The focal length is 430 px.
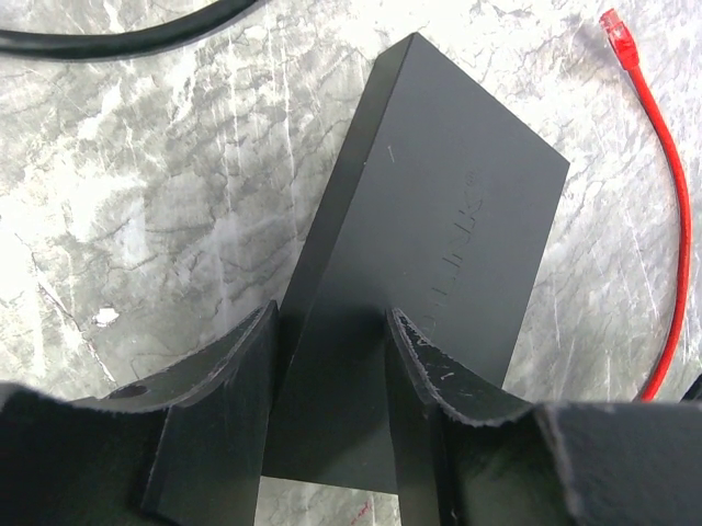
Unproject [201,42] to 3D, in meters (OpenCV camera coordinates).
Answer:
(-0.049, -0.074, 0.140)

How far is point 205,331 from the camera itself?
146mm

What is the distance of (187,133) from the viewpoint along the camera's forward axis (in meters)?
0.140

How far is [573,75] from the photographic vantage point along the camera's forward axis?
234 mm

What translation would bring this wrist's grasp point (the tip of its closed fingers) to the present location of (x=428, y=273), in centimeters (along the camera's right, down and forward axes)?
(3.6, -1.5, 1.3)

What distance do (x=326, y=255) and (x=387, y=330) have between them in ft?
0.110

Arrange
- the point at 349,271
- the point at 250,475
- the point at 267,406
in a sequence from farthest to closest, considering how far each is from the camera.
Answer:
1. the point at 349,271
2. the point at 267,406
3. the point at 250,475

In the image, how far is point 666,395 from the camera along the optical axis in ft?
1.008

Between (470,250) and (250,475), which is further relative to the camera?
(470,250)

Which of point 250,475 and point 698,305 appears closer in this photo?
point 250,475

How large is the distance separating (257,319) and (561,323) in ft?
0.615

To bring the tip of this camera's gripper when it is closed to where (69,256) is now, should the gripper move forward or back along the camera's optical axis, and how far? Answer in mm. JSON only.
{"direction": "back", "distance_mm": 24}

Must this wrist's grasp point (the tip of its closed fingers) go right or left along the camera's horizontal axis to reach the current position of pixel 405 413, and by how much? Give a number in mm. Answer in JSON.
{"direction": "right", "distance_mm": 18}

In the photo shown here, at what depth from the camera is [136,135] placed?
5.22 inches

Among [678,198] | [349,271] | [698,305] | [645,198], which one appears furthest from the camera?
[698,305]

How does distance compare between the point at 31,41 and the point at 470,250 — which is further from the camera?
the point at 470,250

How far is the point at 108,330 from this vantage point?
13.2 cm

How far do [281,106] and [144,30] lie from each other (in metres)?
0.048

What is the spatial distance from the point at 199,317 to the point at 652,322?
29.8 cm

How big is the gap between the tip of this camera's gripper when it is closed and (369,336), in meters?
0.016

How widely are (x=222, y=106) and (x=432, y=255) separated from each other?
0.301ft

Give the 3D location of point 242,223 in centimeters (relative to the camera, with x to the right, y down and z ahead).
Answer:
(-3.7, -1.5, 15.0)

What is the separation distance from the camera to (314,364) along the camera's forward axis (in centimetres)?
14.4

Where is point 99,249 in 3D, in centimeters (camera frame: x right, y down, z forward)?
(-7.6, -0.5, 12.9)

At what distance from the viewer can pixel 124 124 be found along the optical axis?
131 mm

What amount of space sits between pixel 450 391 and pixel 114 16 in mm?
141

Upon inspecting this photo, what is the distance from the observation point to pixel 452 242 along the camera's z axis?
167 millimetres
